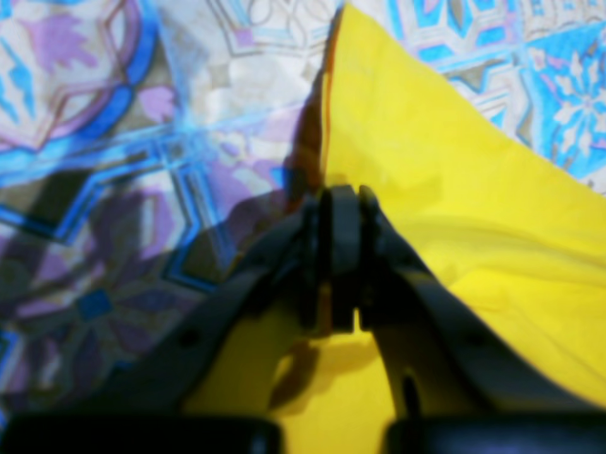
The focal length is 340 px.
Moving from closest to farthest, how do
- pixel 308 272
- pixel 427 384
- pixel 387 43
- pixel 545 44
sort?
1. pixel 427 384
2. pixel 308 272
3. pixel 387 43
4. pixel 545 44

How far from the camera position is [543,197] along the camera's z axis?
0.172 metres

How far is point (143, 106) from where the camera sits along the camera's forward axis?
11.8 cm

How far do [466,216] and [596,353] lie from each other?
150mm

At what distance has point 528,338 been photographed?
0.586 feet

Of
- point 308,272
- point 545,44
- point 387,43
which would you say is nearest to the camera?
point 308,272

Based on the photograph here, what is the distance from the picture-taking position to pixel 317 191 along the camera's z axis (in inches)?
5.40

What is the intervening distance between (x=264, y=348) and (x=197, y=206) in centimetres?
6.0

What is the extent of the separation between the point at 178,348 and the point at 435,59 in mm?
159

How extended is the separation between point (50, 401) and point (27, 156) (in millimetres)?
74

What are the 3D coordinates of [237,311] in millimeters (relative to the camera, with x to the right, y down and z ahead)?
(-13, 18, 74)

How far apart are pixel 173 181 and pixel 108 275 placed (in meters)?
0.036

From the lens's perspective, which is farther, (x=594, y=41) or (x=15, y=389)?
(x=594, y=41)

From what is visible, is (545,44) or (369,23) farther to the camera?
(545,44)

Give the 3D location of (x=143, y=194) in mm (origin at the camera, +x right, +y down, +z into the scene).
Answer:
(-52, -11, 119)

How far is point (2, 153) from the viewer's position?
0.107 metres

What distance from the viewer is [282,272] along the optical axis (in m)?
0.088

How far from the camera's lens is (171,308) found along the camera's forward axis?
122 millimetres

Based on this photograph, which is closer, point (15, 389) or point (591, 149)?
point (15, 389)

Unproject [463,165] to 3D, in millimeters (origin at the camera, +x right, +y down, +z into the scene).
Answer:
(74, -28, 152)

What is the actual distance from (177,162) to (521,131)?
171 millimetres

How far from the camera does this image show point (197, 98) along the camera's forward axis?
123mm

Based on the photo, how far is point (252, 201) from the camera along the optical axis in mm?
130
